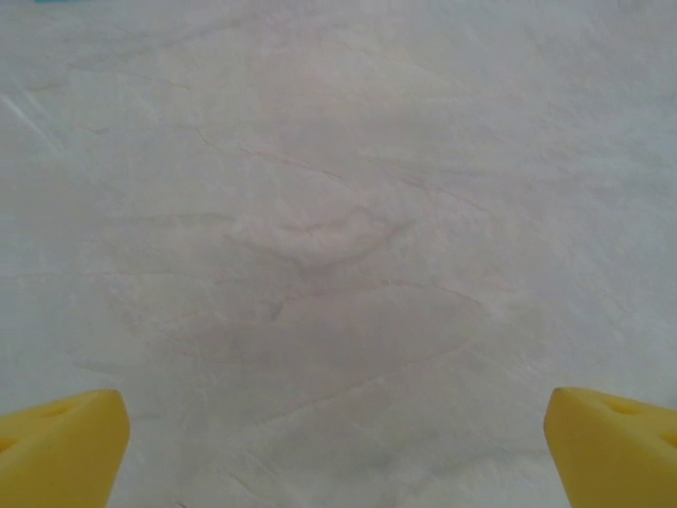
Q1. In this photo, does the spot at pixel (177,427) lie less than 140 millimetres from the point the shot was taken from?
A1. No.

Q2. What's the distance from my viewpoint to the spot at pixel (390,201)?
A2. 231 millimetres.

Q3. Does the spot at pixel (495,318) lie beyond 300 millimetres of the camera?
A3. No.

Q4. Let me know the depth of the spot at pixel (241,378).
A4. 188 millimetres.

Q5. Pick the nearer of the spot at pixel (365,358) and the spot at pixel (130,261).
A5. The spot at pixel (365,358).

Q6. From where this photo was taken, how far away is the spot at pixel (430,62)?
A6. 286 millimetres.

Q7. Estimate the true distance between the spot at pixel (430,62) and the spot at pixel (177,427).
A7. 269 millimetres.

